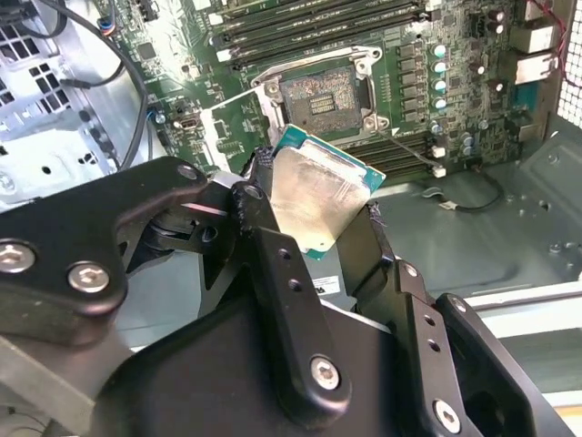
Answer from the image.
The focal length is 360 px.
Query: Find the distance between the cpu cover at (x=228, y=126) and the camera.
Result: Around 30.7 centimeters.
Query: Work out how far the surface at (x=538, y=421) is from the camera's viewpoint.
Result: The depth is 7.9 centimeters.
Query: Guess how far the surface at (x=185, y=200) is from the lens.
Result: Roughly 9.9 centimeters.
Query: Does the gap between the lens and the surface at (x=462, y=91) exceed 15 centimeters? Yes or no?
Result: Yes.
